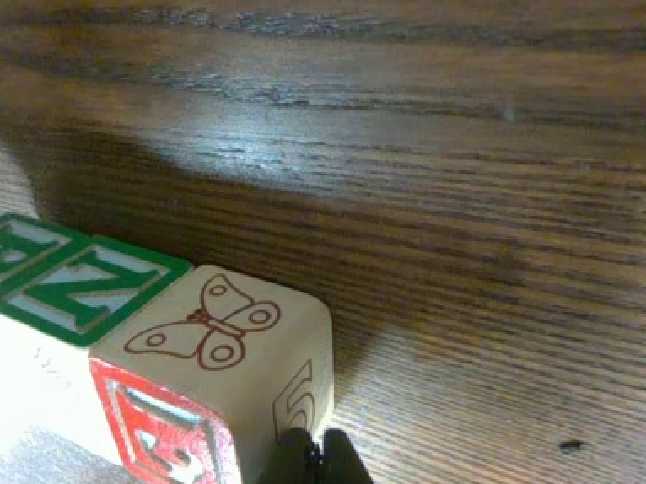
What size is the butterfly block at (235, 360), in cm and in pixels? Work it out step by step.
Actual span ≈ 4.6 cm
Edges: (128, 469), (301, 293)
Span in pixels = √((301 - 128)² + (469 - 293)²) = 247 px
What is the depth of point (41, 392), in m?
0.108
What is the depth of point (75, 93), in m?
0.109
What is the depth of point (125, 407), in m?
0.092
